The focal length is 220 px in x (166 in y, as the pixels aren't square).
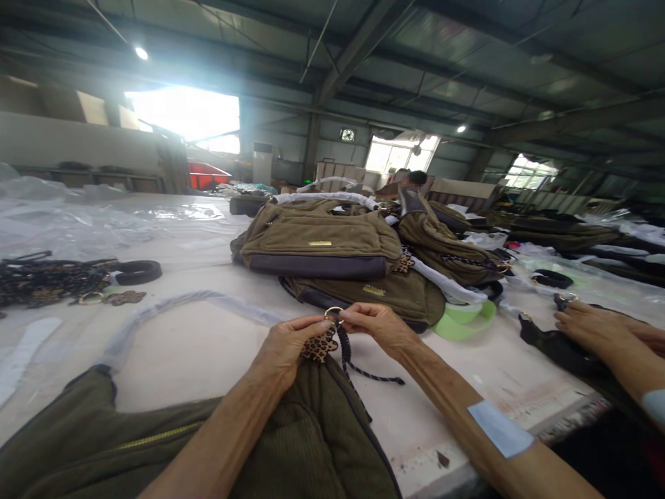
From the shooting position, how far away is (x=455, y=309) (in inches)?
18.45

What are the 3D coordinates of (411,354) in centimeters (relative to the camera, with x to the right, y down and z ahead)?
(10.0, 17.8, 28.4)

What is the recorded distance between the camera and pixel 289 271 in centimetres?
41.4

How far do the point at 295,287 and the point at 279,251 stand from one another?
0.322 feet

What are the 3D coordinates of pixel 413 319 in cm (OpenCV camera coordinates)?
(15.2, 17.5, 42.0)

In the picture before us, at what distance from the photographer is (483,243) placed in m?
1.06

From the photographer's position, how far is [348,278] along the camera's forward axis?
1.373 ft

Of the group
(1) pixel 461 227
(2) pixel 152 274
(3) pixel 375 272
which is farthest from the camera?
(1) pixel 461 227

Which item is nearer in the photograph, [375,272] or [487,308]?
[375,272]

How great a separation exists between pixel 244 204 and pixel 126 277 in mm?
736

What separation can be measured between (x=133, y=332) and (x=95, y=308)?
0.13 meters

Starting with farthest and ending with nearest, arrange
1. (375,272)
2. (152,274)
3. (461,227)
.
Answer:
(461,227)
(152,274)
(375,272)

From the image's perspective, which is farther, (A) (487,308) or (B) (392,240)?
(A) (487,308)

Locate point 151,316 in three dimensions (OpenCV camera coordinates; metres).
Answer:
(-0.323, 0.159, 0.370)

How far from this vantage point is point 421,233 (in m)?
0.47

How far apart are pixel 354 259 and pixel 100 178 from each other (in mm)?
2720

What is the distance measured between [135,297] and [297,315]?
33.2 centimetres

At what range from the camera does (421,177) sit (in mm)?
2142

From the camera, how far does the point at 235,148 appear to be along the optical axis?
6.62 m

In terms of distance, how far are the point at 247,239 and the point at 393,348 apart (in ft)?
1.26

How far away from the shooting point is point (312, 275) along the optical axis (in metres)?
0.42

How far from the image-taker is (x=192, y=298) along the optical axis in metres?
0.42

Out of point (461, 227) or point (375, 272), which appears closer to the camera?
point (375, 272)
